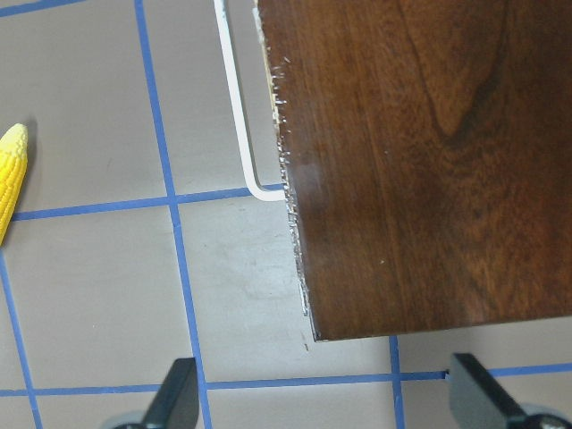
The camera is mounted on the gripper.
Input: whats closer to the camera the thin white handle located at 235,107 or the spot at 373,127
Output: The spot at 373,127.
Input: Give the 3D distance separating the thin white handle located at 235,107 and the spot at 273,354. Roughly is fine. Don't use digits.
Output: Twelve inches.
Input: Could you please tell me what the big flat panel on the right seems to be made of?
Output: It seems to be made of wood, or something with a wood-grain finish.
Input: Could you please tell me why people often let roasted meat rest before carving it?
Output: Resting helps the meat hold on to more of its juices when it is cut.
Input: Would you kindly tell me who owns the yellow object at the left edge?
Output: Sorry, the photo can't show that.
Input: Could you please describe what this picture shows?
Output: It shows a brown tabletop-like panel with a thin white bent bar beside it, above a pale tiled floor with blue lines, with a bumpy yellow object at the left and dark gripper fingers at the bottom.
